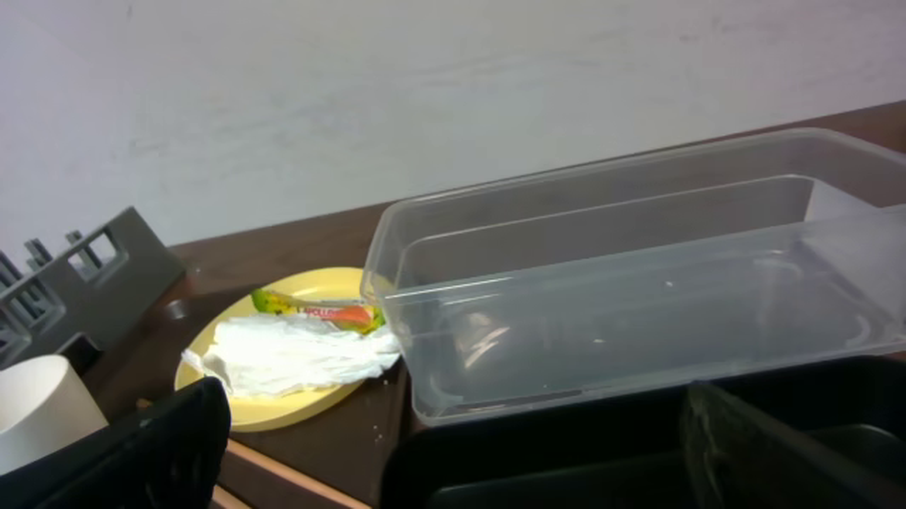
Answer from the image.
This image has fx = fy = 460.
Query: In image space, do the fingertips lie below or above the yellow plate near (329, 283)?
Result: below
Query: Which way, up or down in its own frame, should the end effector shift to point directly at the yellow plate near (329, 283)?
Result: down
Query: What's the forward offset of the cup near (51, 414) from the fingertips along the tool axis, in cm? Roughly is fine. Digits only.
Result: 13
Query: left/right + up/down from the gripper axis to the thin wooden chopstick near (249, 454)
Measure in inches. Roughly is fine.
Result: left 5, down 7
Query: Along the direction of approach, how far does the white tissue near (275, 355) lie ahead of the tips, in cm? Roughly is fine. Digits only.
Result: 23
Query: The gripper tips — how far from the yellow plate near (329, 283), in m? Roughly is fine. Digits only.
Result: 0.38
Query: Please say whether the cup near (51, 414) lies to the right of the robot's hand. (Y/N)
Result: N
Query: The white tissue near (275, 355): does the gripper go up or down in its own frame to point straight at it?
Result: down
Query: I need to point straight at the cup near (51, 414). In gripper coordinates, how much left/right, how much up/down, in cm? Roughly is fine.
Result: left 23, down 12
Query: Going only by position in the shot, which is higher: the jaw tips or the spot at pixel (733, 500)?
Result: the jaw tips
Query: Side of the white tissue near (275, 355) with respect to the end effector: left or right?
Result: left
